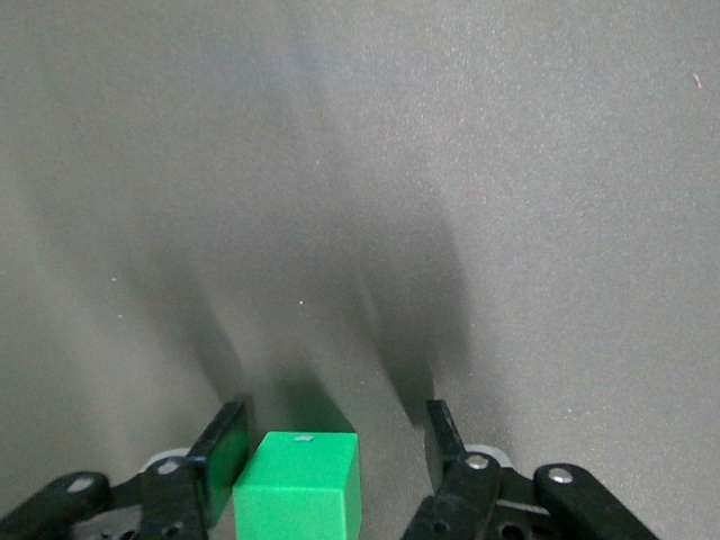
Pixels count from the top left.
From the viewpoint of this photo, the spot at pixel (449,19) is 13.5cm away.
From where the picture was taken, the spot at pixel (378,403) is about 15.4cm away.
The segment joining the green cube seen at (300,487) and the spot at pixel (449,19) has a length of 14.9cm.
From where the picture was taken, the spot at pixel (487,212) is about 14.2cm away.
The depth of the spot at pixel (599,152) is 13.6cm.
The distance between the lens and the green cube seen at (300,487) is 12.5cm.
